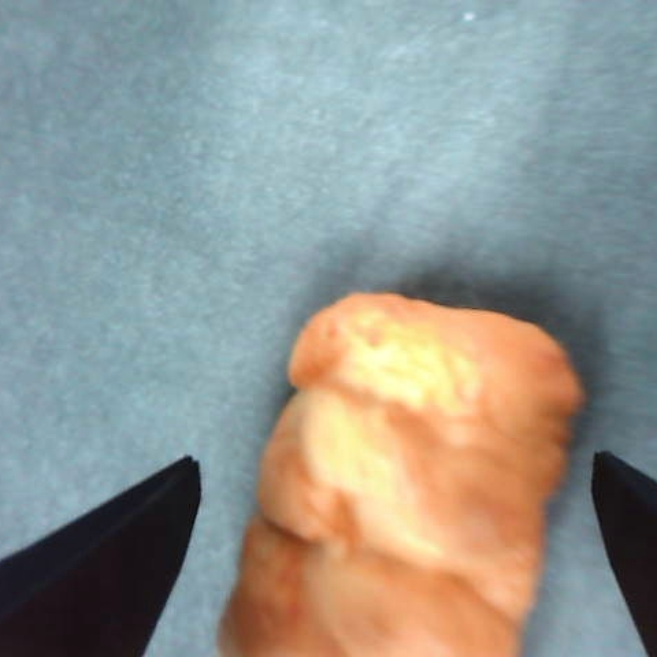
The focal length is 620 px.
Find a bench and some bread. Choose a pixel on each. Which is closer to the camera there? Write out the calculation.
Bench: at (153, 205), depth ~ 15.8 cm
Bread: at (412, 479), depth ~ 10.3 cm
Comparison: 10.3 < 15.8
Closer to the camera: bread
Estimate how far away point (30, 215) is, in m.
0.162
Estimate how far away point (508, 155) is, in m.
0.150
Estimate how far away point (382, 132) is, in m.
0.153
